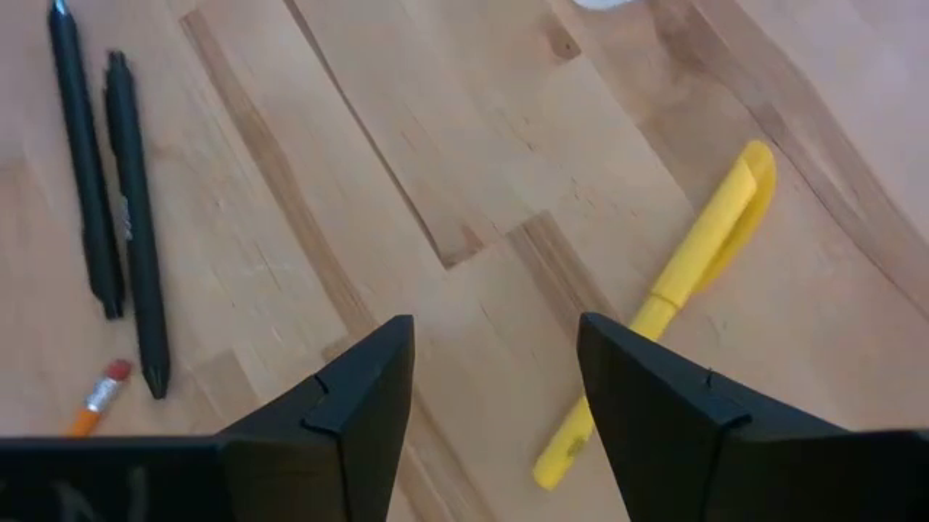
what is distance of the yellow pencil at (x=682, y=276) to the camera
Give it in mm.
159 mm
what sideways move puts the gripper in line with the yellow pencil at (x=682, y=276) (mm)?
63 mm right
